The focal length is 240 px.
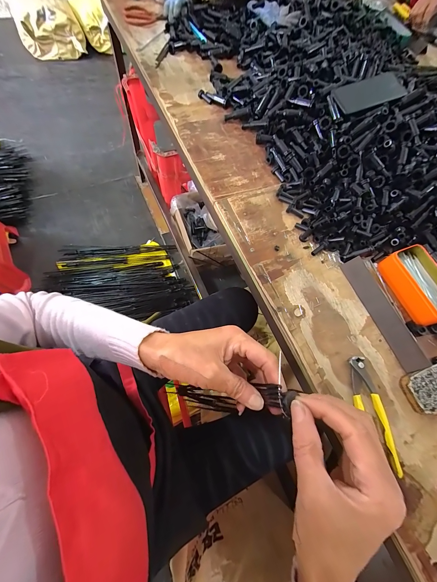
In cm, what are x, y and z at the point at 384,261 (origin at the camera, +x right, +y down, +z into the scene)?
(32.8, -5.8, 47.8)

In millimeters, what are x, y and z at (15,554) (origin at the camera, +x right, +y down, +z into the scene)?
(-127, 165, 150)

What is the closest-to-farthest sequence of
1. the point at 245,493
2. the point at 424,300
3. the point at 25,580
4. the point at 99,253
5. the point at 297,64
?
the point at 25,580 → the point at 424,300 → the point at 297,64 → the point at 245,493 → the point at 99,253

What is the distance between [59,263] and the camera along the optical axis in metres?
1.13

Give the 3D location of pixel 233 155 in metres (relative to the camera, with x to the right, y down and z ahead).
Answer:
(0.035, -0.308, 0.555)

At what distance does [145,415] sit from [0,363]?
280 mm

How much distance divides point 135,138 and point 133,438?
1227 mm

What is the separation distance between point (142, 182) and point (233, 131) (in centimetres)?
95.1

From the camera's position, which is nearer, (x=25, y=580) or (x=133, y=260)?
(x=25, y=580)

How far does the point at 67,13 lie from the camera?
4.990ft

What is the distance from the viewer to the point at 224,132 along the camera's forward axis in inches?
23.03

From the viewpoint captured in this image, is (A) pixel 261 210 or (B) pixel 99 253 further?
(B) pixel 99 253

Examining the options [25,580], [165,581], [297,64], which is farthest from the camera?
[165,581]

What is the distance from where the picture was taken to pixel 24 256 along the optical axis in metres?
1.14

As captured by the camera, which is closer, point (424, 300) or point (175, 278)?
point (424, 300)

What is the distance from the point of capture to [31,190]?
1.24 metres

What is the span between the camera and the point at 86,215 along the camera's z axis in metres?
1.26

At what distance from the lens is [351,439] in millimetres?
175

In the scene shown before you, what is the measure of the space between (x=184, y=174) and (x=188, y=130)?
40.0 cm

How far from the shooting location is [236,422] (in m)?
0.45

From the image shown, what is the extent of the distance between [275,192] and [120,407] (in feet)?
1.70

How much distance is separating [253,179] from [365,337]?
0.39m

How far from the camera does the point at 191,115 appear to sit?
589 millimetres
